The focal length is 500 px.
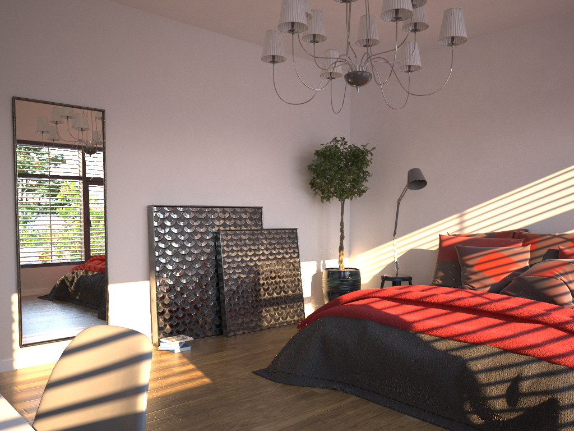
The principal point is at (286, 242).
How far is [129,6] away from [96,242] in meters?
2.01

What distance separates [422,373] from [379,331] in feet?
1.37

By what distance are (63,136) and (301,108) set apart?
8.73 ft

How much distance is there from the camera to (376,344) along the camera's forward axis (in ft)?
10.1

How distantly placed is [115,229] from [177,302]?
85cm

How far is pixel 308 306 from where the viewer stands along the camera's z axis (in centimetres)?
580

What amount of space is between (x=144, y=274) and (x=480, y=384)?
294 centimetres

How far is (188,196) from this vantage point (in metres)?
4.66

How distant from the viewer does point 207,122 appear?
15.7 feet

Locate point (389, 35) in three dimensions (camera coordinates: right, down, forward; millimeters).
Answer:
(1007, -2032, 4860)

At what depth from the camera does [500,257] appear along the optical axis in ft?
13.6

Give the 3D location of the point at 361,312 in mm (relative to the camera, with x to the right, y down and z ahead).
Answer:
(495, 466, 3308)

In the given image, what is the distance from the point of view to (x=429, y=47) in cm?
522

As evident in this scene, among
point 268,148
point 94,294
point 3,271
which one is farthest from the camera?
point 268,148

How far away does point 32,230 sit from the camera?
12.3 feet

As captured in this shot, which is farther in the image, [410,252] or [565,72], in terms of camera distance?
[410,252]

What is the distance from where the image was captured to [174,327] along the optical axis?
4.45 metres

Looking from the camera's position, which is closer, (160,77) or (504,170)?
(160,77)

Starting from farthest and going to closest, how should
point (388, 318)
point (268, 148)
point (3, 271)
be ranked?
point (268, 148)
point (3, 271)
point (388, 318)

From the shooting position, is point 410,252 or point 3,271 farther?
point 410,252

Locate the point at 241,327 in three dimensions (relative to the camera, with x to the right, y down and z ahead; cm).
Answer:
(-44, 82, 479)

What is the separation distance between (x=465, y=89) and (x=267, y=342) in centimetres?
321

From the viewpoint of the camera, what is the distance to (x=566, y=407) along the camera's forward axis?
2217 mm
